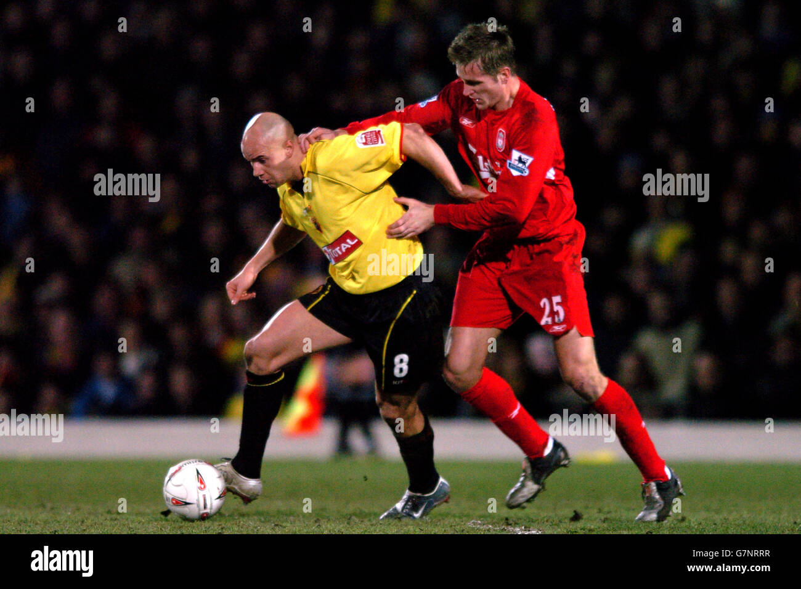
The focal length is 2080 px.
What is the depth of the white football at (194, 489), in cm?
962.5
